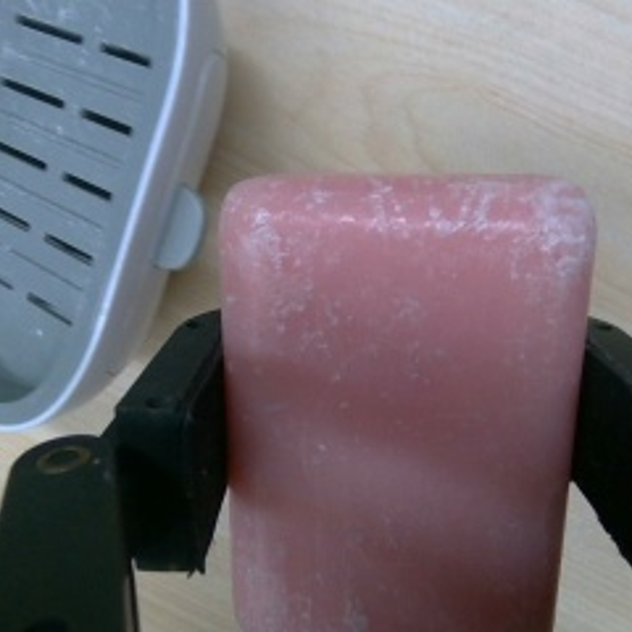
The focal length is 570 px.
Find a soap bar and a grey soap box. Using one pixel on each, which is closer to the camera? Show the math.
Soap bar: pixel (404, 283), depth ≈ 6.8 cm
Grey soap box: pixel (56, 111), depth ≈ 14.5 cm
Compare the depths: 6.8 < 14.5
Closer: soap bar
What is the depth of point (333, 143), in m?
0.170
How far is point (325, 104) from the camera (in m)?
0.169
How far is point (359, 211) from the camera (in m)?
0.067
